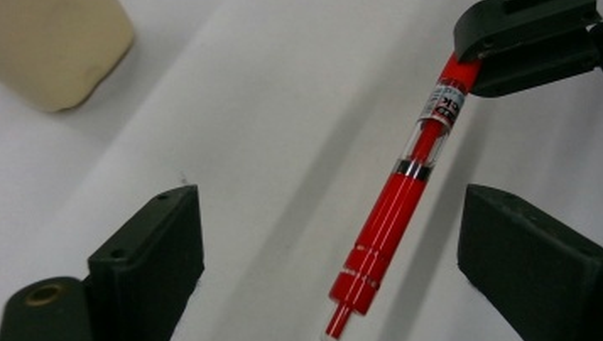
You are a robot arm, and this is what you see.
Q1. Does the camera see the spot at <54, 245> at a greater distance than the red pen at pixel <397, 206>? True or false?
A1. True.

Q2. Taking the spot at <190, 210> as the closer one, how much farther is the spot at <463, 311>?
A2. Approx. 79 mm.

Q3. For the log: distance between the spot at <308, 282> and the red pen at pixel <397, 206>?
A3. Approx. 90 mm.

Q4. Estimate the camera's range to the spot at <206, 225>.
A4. Approx. 199 mm.

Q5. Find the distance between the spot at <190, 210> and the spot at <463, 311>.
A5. Approx. 143 mm.

